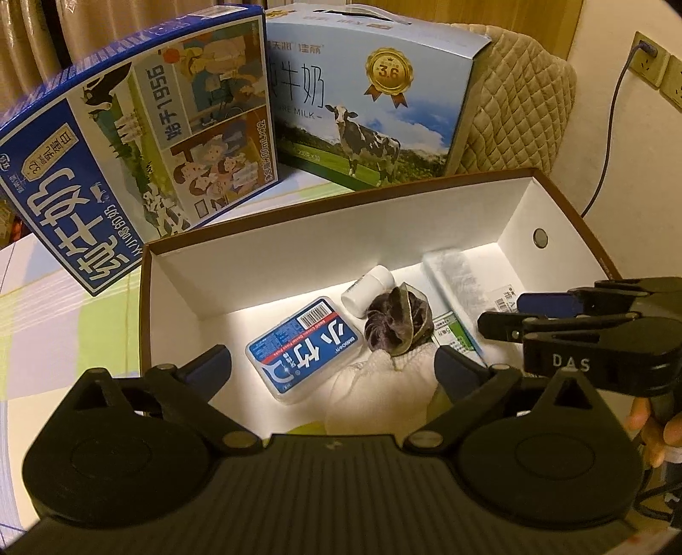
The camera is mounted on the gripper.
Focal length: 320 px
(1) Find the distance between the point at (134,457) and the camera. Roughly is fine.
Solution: ~5 centimeters.
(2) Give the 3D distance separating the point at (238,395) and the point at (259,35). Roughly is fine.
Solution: ~32 centimeters.
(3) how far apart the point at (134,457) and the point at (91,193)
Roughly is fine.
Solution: ~27 centimeters.
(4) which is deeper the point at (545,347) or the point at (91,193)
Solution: The point at (91,193).
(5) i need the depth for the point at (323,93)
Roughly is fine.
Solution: ~30 centimeters.
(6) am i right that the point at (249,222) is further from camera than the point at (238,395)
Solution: No.
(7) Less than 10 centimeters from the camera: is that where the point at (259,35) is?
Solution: No.
